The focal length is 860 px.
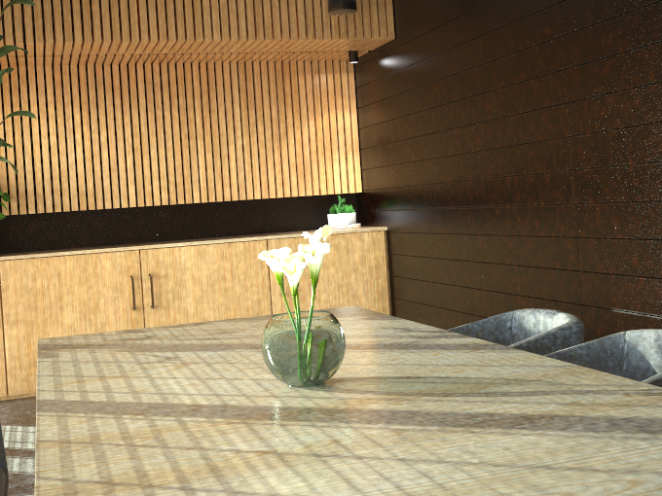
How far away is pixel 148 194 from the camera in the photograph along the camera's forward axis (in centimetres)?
853

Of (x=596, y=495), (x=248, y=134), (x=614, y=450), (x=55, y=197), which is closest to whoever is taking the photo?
(x=596, y=495)

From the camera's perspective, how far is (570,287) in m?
5.81

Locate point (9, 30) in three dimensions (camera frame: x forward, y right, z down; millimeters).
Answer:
(7002, -2676, -1808)

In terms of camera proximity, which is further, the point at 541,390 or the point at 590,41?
the point at 590,41

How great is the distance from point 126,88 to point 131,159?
708 mm

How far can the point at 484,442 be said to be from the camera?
2196 millimetres

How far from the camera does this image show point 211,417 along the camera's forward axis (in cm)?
262

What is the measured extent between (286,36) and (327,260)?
221 centimetres

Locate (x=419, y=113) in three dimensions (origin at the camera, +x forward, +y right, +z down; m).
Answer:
(7.78, 0.79, -1.22)

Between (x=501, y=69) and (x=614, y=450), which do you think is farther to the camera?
(x=501, y=69)

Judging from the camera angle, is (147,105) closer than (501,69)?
No

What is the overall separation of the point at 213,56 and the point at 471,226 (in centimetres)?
316

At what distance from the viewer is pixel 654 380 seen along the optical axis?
3.10 meters

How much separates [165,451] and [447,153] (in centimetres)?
540

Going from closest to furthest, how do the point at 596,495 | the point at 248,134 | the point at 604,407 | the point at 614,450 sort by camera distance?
the point at 596,495, the point at 614,450, the point at 604,407, the point at 248,134

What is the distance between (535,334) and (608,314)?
122 cm

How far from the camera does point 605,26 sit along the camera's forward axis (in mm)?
5217

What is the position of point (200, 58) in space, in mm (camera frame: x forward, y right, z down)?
(8416, -1295, -1873)

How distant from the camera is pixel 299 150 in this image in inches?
355

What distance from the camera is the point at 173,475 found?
6.82ft

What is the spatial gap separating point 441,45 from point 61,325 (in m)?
4.16

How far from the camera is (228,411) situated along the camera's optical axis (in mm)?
2684
